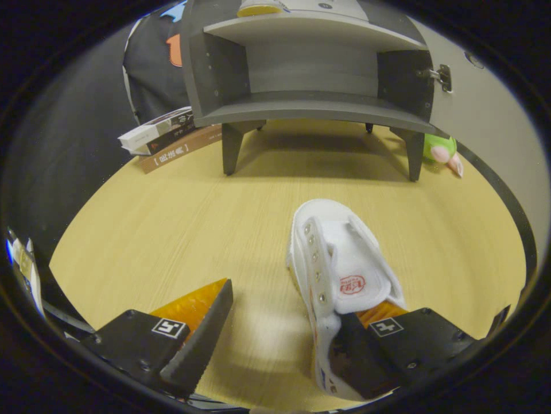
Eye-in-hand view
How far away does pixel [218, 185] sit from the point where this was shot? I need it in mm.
313 mm

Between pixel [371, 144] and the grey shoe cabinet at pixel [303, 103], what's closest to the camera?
the grey shoe cabinet at pixel [303, 103]

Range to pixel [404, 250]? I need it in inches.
7.2 in

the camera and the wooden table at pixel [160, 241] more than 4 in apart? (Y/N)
Y

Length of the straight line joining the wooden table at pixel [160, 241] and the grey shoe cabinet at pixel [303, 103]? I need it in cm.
31.9 cm

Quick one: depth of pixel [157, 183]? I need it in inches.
13.6 in

